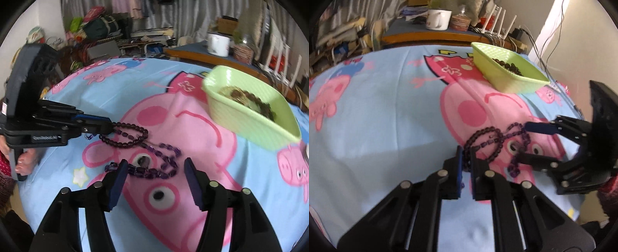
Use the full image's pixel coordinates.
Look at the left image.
Query: What's the depth to the green basket seen at [249, 120]?
Result: Around 0.106 meters
Query: In this picture, how far from the camera is the surface at [96, 102]?
Result: Around 0.223 meters
Query: Which one is less deep in the scene, the surface at [194, 63] or the surface at [154, 182]?
Result: The surface at [154, 182]
Query: Estimate the distance from the camera to the surface at [231, 154].
Result: Around 0.123 meters
Query: i need the depth for the surface at [62, 173]
Result: Around 0.122 meters
Query: Along the viewing direction, how far away is the surface at [164, 188]?
Result: Around 0.108 meters
